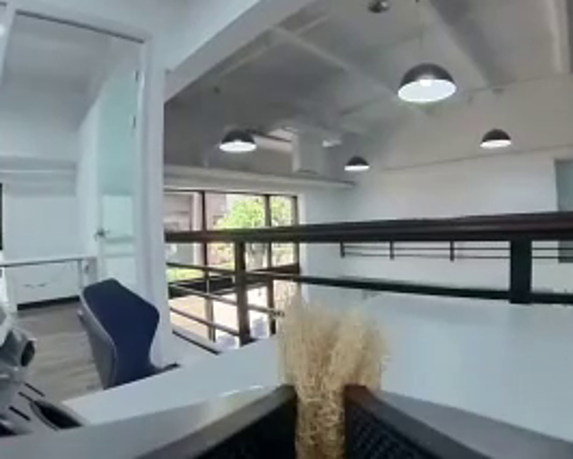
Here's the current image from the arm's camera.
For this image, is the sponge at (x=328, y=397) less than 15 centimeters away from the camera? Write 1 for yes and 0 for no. 1
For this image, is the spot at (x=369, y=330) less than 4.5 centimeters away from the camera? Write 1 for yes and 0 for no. 0
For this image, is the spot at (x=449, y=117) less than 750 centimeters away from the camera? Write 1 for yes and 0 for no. 1
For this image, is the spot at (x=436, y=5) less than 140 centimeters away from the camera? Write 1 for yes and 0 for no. 0
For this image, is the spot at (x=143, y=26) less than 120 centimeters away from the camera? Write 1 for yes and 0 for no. 0
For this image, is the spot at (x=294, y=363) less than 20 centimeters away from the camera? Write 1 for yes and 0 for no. 1
